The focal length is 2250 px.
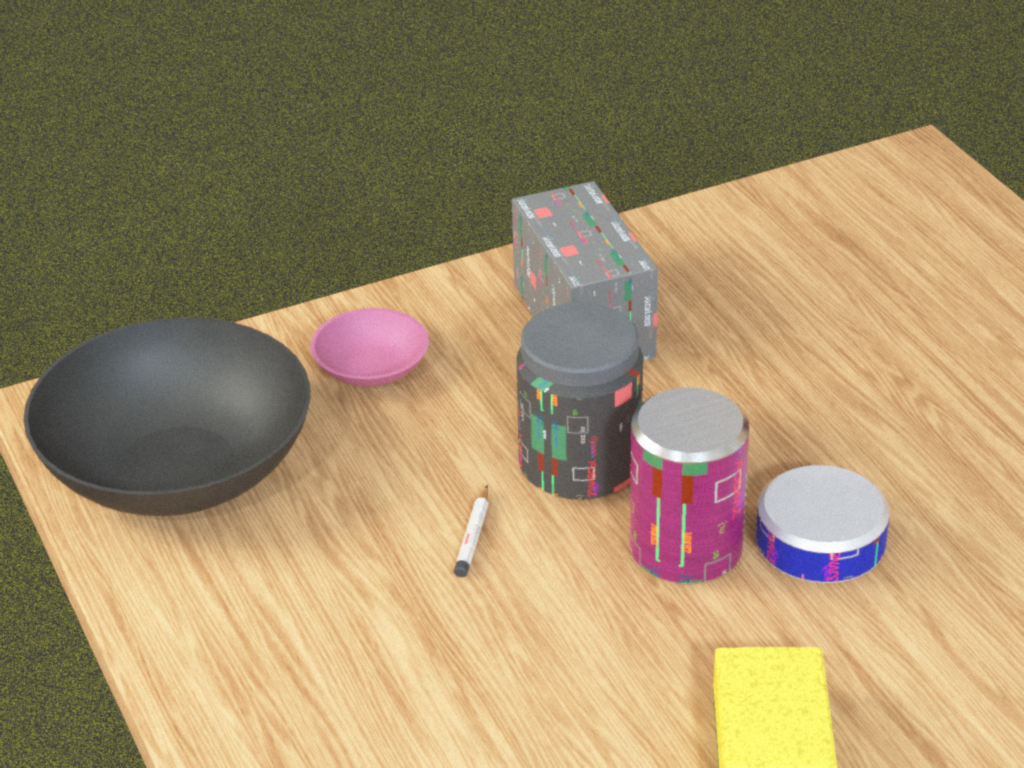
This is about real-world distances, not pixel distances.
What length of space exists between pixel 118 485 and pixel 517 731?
0.356 m

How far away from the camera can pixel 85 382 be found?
5.178 ft

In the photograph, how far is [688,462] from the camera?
138.6 cm

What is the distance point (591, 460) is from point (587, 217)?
232mm

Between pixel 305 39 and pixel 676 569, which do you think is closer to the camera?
pixel 676 569

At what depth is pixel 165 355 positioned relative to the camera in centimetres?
160.3

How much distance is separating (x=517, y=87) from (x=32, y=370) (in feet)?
2.935

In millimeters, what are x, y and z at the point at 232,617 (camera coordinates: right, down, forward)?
(-179, 149, 1439)

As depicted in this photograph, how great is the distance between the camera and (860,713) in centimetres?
136.1

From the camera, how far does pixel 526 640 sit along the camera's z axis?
4.647 feet

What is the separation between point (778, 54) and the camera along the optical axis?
335.3cm

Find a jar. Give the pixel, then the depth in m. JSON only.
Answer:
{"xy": [578, 399], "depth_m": 1.462}

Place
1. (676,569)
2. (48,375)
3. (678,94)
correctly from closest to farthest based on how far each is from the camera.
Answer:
(676,569) → (48,375) → (678,94)

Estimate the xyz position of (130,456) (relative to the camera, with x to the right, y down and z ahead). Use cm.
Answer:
(-26.5, 5.0, 156.2)

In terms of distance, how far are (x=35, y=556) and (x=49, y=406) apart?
39.19 inches

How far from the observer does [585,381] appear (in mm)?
1457

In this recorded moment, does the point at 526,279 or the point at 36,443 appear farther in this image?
the point at 526,279

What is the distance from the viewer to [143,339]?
1598 mm
